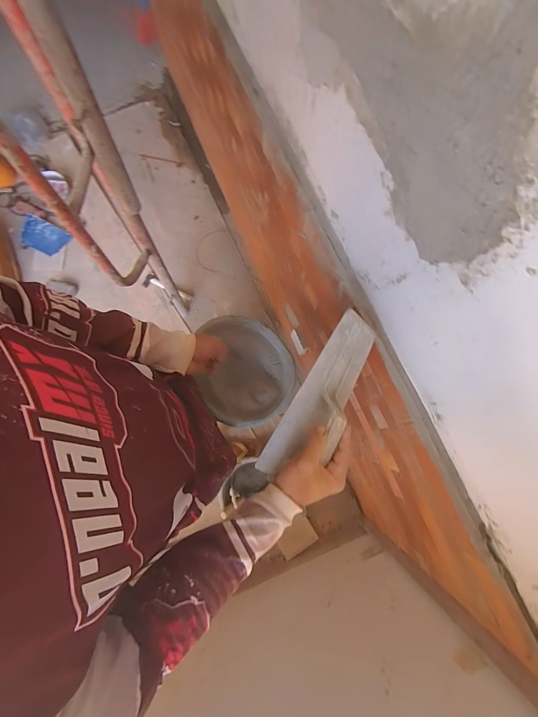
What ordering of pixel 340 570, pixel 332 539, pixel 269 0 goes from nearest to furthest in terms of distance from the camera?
pixel 269 0 < pixel 340 570 < pixel 332 539

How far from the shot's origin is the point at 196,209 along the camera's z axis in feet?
5.380

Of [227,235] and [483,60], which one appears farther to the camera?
[227,235]

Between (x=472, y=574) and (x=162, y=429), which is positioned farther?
(x=472, y=574)

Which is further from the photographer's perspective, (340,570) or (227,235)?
(227,235)

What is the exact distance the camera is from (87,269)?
1.545m

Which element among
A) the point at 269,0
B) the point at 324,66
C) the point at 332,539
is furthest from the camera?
the point at 332,539

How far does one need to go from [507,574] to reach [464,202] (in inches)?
21.98

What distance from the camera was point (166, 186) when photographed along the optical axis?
1.632 metres

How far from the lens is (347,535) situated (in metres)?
1.270

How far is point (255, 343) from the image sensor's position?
81.6 centimetres

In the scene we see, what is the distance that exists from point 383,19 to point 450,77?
0.405ft

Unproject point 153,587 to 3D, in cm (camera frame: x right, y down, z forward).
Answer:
(-14.0, 27.8, 37.6)

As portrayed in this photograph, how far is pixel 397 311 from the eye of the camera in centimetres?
52.0

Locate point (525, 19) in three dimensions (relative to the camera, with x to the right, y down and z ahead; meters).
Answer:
(0.179, -0.236, 0.216)

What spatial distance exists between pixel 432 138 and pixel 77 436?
1.434 feet

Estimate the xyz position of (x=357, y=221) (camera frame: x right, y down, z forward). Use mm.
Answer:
(161, -249, 566)

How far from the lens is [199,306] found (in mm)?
1516

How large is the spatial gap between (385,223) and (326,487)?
389 millimetres

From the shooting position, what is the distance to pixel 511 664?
1.672 feet

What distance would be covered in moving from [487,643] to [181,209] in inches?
74.00

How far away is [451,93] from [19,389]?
431mm

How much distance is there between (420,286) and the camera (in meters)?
0.435
